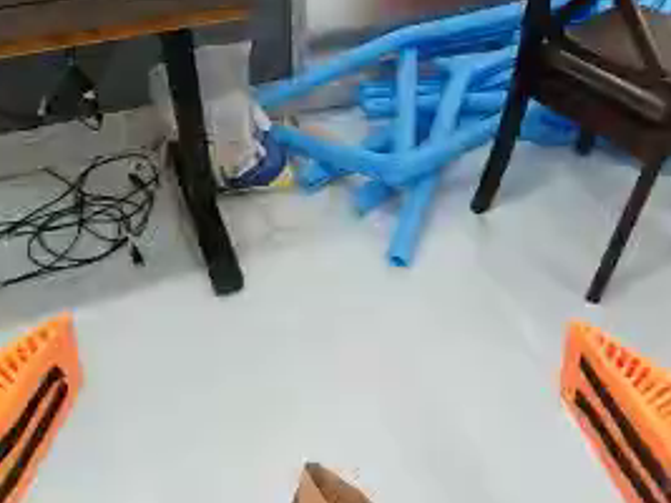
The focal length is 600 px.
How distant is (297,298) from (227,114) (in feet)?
1.539

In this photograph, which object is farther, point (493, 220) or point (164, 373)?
point (493, 220)

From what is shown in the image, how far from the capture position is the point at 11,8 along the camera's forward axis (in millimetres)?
848

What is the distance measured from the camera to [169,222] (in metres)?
1.474

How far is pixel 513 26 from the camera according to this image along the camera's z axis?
1.815 meters

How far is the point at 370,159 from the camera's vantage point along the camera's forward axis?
144.7cm

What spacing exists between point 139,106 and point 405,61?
765 millimetres

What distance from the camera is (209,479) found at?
102.9cm

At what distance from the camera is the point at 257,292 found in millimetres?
1317

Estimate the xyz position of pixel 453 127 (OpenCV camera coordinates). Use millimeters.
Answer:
(307, -324, 1542)

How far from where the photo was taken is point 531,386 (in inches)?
46.27

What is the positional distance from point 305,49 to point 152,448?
3.736ft

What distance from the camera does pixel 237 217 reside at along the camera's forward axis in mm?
1494

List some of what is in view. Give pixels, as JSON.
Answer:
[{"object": "dark wooden chair", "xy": [664, 64]}]

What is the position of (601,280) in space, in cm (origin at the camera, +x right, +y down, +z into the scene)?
(56.8, 6.0, 129.5)

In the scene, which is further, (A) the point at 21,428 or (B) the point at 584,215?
(B) the point at 584,215

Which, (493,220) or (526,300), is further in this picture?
(493,220)

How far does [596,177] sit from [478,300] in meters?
0.618
